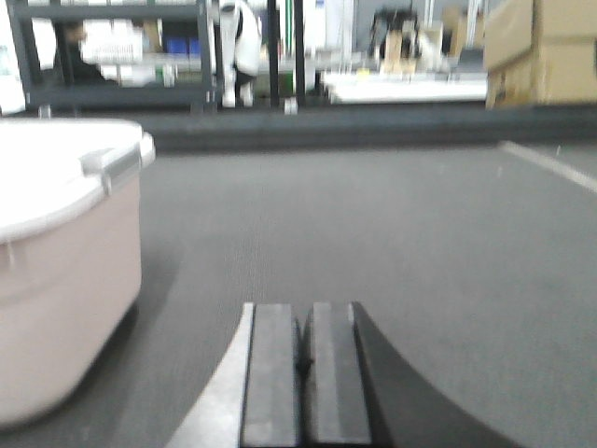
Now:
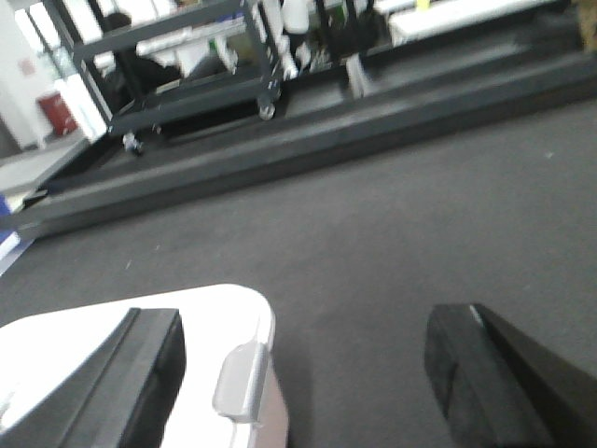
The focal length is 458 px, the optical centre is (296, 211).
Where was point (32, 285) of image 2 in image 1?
out of view
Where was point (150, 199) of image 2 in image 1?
hidden
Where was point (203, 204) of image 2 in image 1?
hidden
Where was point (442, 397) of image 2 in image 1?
on the gripper
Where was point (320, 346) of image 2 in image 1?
[194, 255]
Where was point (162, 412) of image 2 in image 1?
on the gripper
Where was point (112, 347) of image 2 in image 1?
on the gripper
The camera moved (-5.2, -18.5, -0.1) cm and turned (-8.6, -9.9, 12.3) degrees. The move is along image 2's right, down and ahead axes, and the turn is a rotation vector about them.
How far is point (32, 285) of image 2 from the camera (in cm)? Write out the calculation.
In image 1: out of view, so can't triangulate
Estimated depth ≈ 96.5 cm
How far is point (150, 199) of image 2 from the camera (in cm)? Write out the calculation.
In image 1: hidden, so can't triangulate
Estimated depth ≈ 108.9 cm
